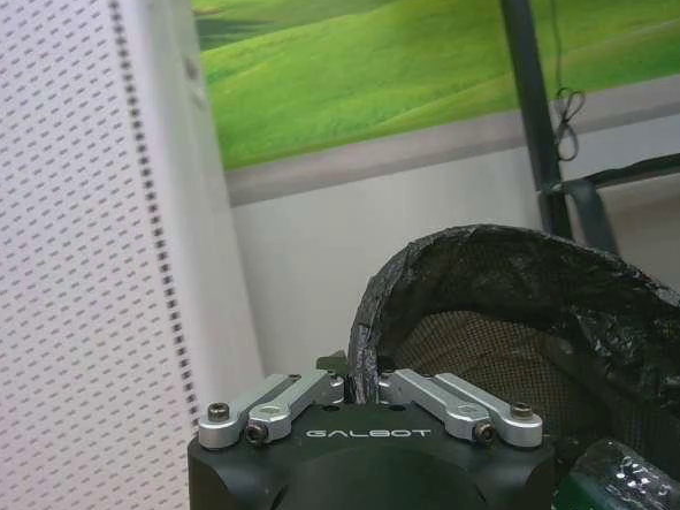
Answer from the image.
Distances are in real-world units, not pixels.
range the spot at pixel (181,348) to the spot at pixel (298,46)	0.77 m
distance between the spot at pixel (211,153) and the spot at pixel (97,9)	0.25 m
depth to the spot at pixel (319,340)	1.03 m
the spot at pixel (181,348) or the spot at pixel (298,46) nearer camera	The spot at pixel (181,348)
